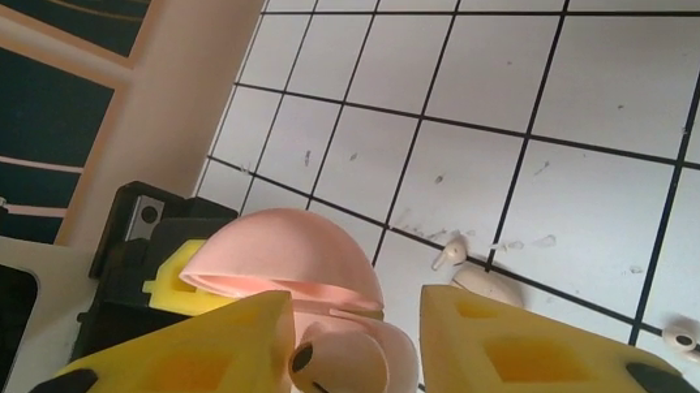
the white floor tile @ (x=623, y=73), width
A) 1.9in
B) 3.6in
B)

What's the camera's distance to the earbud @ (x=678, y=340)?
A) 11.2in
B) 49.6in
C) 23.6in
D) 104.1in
A)

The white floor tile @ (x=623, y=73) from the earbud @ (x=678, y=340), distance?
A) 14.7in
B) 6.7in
B)

